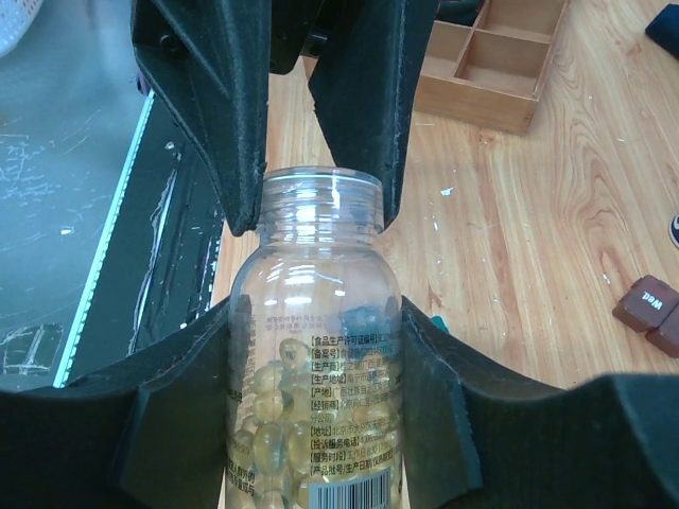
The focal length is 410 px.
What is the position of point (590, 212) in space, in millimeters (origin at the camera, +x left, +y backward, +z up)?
(-240, -386, 37)

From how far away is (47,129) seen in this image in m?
0.504

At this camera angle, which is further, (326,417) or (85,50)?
(85,50)

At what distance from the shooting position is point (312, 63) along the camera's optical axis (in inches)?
18.75

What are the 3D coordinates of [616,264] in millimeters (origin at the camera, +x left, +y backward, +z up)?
(-247, -359, -11)

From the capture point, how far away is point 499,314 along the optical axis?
349 mm

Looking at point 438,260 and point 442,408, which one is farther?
point 438,260

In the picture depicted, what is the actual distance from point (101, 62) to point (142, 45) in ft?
1.764

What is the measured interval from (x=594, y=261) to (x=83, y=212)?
509mm

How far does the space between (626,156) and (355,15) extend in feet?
1.294

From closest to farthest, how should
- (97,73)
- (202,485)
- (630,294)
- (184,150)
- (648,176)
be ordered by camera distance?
(202,485), (630,294), (648,176), (184,150), (97,73)

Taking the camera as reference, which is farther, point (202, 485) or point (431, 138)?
point (431, 138)

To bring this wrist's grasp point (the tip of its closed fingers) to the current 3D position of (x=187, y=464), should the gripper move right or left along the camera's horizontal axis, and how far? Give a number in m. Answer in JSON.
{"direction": "left", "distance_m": 0.026}

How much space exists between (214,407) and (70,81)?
23.89 inches

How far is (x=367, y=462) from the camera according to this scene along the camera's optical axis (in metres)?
0.098

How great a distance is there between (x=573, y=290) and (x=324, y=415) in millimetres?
329

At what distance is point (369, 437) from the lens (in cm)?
9.9

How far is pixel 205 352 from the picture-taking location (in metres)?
0.099

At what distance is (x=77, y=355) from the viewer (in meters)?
0.364

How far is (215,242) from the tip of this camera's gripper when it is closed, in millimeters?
285

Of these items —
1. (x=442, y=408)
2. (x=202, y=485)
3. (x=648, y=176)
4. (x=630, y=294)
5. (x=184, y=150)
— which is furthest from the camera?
(x=184, y=150)

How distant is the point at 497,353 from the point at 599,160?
235 millimetres

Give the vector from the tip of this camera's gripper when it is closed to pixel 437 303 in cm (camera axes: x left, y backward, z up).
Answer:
(-9.4, -20.9, -2.6)

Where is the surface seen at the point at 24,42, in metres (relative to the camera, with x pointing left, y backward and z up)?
(0.452, -0.594, 0.303)

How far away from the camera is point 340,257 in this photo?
0.106m

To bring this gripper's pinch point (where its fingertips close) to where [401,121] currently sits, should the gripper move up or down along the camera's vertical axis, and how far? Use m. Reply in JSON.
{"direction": "up", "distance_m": 0.059}

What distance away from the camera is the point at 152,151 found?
0.472 meters
